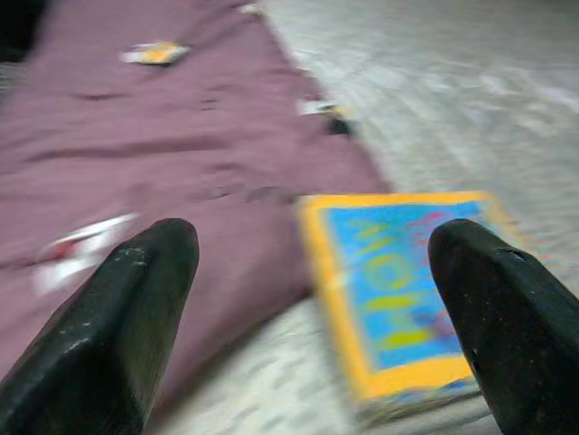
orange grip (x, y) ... No orange grip in this image.
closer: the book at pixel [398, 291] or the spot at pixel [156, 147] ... book at pixel [398, 291]
